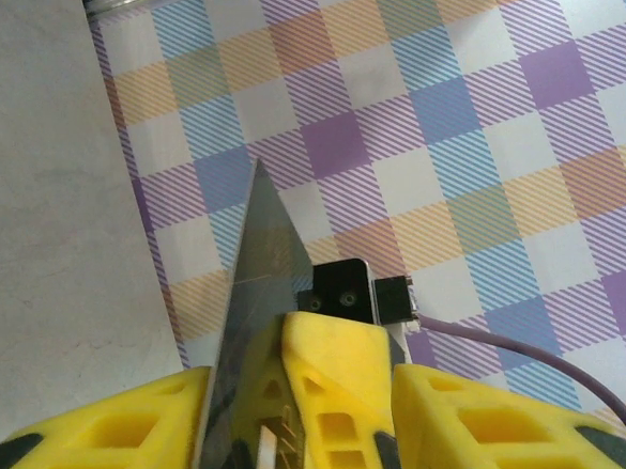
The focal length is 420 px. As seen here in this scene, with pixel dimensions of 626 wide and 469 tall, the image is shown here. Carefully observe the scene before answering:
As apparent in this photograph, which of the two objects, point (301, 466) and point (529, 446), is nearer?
point (529, 446)

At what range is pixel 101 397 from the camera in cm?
36.9

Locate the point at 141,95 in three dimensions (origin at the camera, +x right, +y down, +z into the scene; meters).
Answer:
(-0.279, -0.227, 0.671)

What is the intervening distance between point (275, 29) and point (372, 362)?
670mm

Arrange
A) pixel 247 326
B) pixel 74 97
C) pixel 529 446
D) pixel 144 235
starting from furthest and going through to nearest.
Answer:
pixel 144 235
pixel 74 97
pixel 247 326
pixel 529 446

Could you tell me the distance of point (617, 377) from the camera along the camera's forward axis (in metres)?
0.61

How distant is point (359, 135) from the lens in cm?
65.3

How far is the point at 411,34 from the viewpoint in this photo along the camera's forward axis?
66.4cm

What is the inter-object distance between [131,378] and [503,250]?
0.53 meters

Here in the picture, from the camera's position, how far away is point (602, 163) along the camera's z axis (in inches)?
25.00

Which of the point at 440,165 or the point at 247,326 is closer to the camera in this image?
the point at 247,326

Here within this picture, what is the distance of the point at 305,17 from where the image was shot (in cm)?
67.4

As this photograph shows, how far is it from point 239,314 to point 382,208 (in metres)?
0.57

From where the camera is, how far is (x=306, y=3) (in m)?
0.68

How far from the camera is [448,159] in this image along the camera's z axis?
644 mm

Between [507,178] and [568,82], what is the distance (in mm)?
180

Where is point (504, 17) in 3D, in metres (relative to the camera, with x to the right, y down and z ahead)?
(0.302, -0.343, 0.660)

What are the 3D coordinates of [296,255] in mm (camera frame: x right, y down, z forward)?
(-5, 7, 142)

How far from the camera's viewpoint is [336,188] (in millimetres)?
647

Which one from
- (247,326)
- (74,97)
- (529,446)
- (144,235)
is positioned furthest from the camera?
(144,235)

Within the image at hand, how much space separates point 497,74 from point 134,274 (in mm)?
604

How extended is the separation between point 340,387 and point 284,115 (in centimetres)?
59.9

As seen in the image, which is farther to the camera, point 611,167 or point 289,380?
point 611,167
